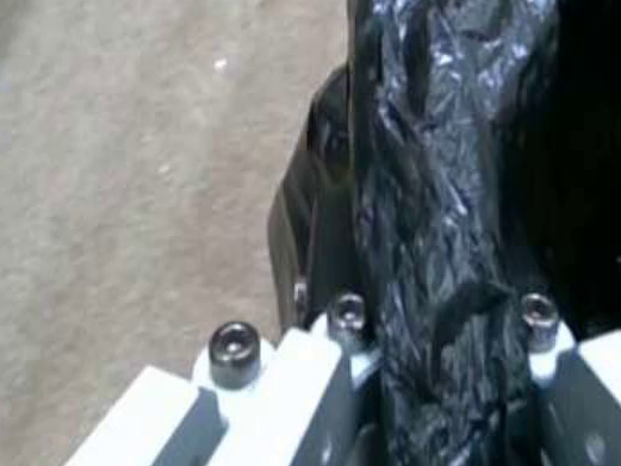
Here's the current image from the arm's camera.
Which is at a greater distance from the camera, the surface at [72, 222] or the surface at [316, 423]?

My answer is the surface at [72, 222].

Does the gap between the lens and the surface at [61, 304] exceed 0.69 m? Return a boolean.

false

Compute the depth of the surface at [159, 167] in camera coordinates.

It's roughly 0.387 m from the lens.

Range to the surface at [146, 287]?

Roughly 0.363 m.

